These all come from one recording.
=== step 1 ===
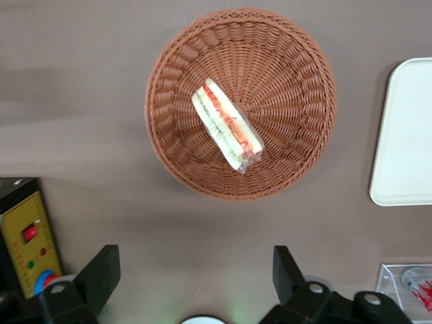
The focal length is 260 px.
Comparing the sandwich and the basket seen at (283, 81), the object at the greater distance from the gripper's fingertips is the basket.
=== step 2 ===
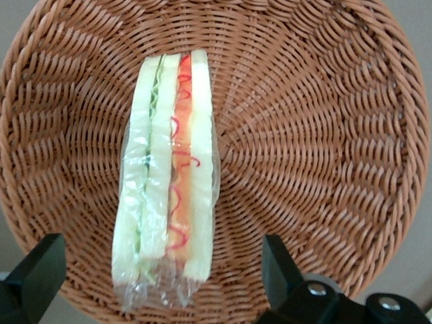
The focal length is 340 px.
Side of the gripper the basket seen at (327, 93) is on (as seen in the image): right
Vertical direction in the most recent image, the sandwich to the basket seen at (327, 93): up.
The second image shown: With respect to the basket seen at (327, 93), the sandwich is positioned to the left in the frame.
